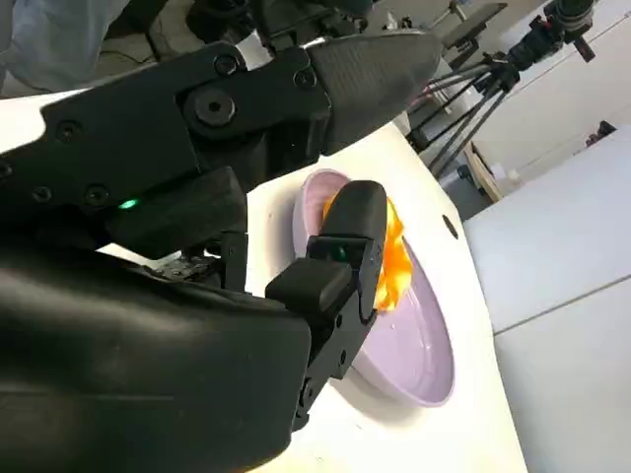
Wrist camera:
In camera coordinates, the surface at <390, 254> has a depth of 32.9 centimetres.
